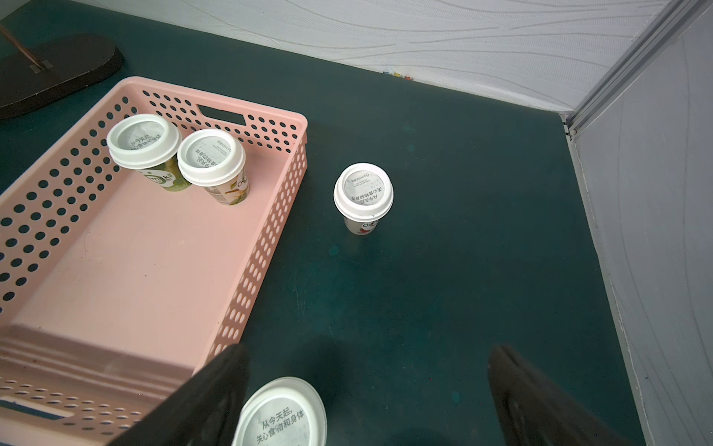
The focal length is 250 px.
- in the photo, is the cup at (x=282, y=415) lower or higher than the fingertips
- lower
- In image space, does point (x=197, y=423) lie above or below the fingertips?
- below
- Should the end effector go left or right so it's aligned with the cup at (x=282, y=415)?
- left
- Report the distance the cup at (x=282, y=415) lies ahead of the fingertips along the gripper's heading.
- 5.0 cm
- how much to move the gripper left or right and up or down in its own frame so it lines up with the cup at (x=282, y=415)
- left: 6.5 cm; down: 13.3 cm
